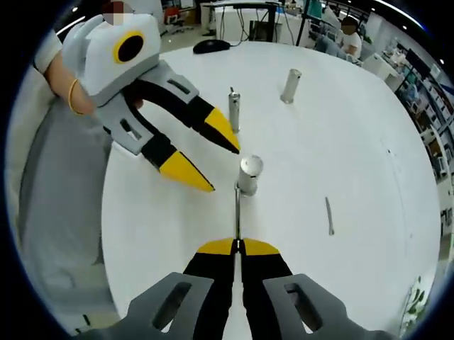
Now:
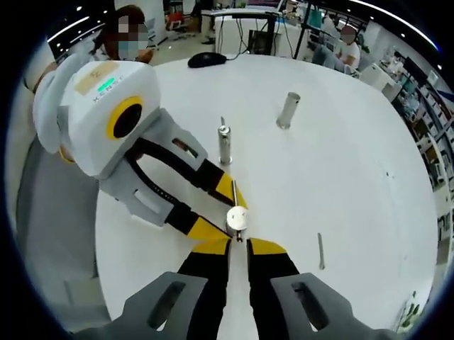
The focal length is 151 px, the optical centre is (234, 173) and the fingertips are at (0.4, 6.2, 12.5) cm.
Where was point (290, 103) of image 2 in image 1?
[292, 79]
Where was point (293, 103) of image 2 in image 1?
[295, 78]
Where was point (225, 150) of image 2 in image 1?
[234, 115]
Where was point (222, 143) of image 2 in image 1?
[232, 107]
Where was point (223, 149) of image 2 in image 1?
[233, 114]
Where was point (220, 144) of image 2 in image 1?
[230, 108]
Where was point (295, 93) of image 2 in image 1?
[297, 70]
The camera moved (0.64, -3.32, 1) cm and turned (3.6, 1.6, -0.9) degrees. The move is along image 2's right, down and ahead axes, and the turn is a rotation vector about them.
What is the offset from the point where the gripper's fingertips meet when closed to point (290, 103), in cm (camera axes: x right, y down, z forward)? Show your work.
Match in image 1: (292, 79)
Lens distortion: too large to triangulate
Depth by eye ≈ 19.2 cm
Right of the camera ≈ 8.3 cm
Down from the camera ≈ -10.1 cm
From the fingertips = (right, down, depth) - fingertips = (8.3, -10.1, 19.2) - (0.4, 6.2, 12.5) = (7.9, -16.3, 6.7) cm
Would closing now pinch that exact spot? no
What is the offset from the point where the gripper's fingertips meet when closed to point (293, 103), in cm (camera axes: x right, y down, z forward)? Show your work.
Match in image 1: (295, 78)
Lens distortion: too large to triangulate
Depth by eye ≈ 19.0 cm
Right of the camera ≈ 8.6 cm
Down from the camera ≈ -10.1 cm
From the fingertips = (right, down, depth) - fingertips = (8.6, -10.1, 19.0) - (0.4, 6.2, 12.5) = (8.2, -16.3, 6.5) cm
Would closing now pinch that exact spot? no
